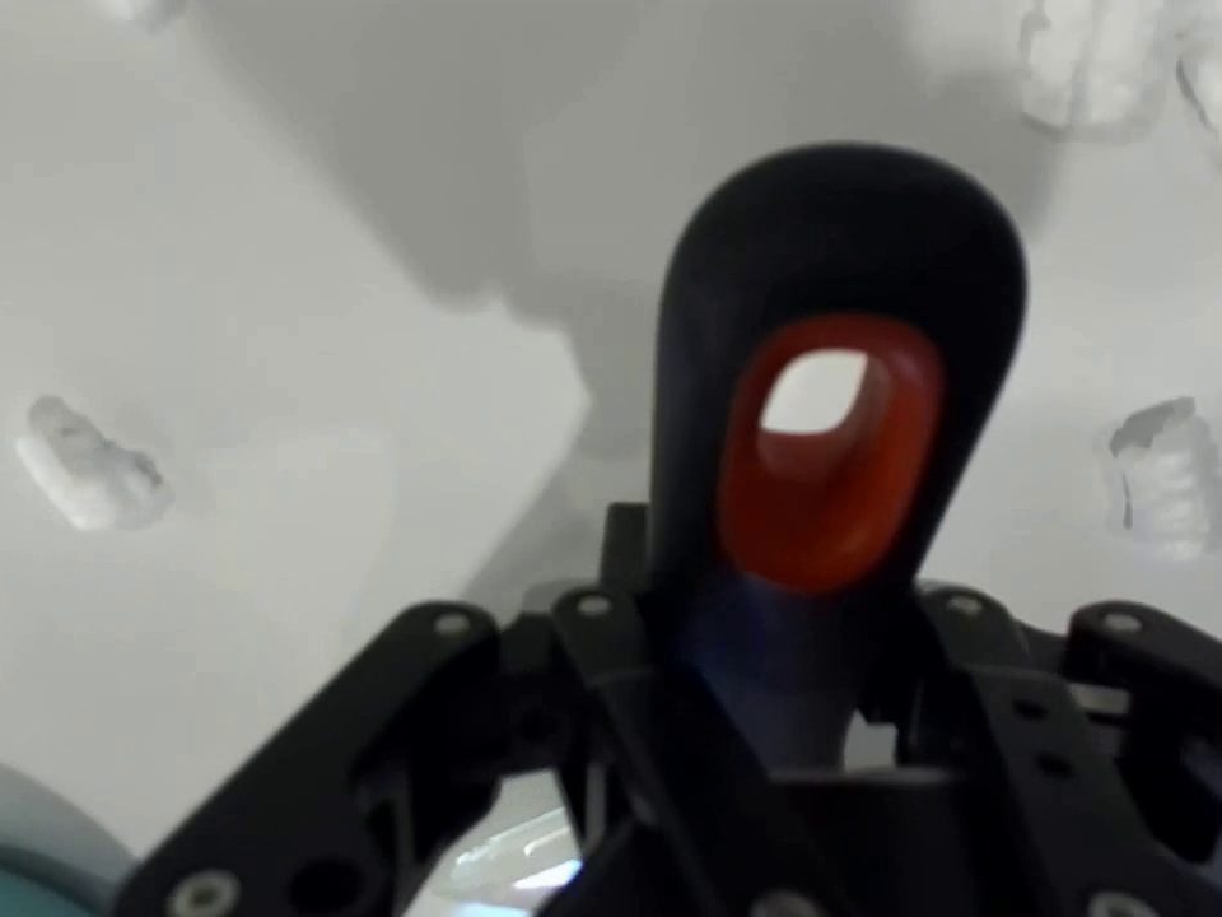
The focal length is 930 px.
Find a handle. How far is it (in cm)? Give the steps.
Pixel: (850, 250)
Opposite edges: (658, 367), (1001, 382)
Size in pixels = √((1001 − 658)² + (382 − 367)²) = 343 px
Real size ≈ 3.7 cm
Distance = focal length × real size / size in pixels = 930 × 3.7 / 343 = 10.0 cm
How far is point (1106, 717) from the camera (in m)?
0.115
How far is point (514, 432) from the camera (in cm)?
21.5
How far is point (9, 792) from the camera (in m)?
0.288
